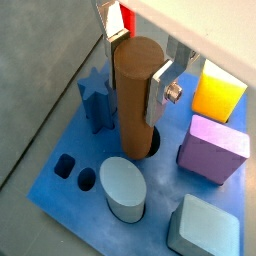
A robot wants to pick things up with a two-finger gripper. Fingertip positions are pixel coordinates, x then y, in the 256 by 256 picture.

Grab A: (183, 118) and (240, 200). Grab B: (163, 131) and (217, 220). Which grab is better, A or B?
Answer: A

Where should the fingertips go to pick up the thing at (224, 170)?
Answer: [[168, 144], [248, 168]]

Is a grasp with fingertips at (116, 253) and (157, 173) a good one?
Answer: Yes

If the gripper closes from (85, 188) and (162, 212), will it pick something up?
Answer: Yes

